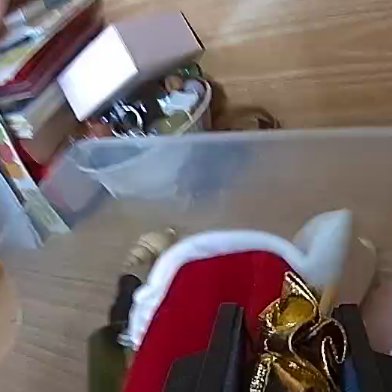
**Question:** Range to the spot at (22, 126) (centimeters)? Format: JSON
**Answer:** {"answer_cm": 30.3}

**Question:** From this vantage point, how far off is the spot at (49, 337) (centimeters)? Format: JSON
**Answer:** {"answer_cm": 27.8}

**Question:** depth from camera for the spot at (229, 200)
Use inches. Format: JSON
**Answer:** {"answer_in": 9.8}

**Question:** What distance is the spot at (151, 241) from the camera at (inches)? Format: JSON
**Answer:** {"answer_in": 10.9}

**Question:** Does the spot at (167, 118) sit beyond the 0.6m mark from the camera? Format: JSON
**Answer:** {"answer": false}

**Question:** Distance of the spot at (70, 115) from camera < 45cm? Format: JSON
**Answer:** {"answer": true}

